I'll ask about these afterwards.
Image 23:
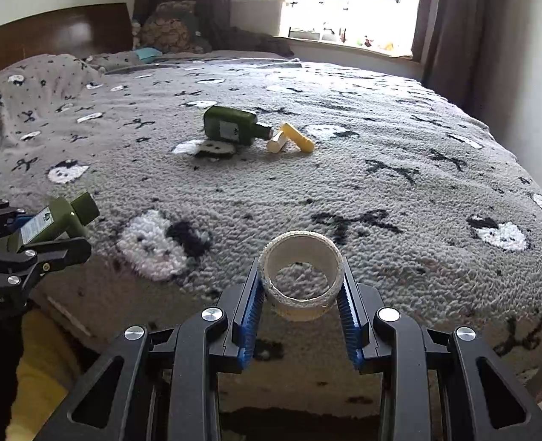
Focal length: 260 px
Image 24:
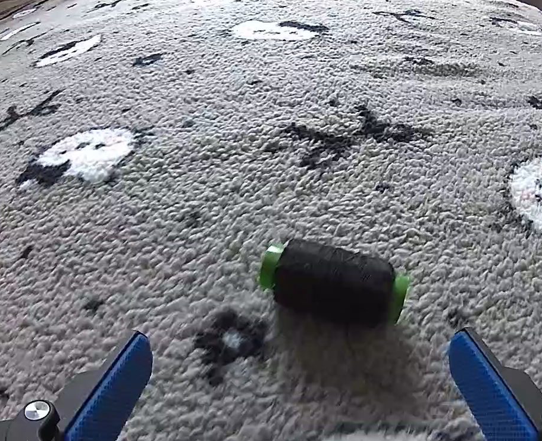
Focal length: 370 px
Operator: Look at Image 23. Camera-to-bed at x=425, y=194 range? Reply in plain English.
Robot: It's 28.8 cm away.
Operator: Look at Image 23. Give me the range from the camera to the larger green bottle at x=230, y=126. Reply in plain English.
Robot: Approximately 36.2 cm.
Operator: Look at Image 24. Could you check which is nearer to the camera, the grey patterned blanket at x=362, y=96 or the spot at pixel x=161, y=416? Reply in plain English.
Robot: The spot at pixel x=161, y=416 is the nearer one.
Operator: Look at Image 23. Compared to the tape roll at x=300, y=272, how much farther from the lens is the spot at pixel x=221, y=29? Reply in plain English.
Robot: 122.8 cm more distance.
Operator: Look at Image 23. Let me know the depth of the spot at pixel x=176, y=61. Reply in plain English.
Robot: The camera is 114.7 cm from the spot at pixel x=176, y=61.
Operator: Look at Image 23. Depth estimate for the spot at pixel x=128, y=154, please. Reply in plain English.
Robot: Maybe 35.1 cm.
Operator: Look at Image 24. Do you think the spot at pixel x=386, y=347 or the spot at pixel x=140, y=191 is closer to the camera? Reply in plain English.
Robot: The spot at pixel x=386, y=347 is closer to the camera.
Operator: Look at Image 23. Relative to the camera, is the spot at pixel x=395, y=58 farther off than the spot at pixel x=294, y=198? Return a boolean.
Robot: true
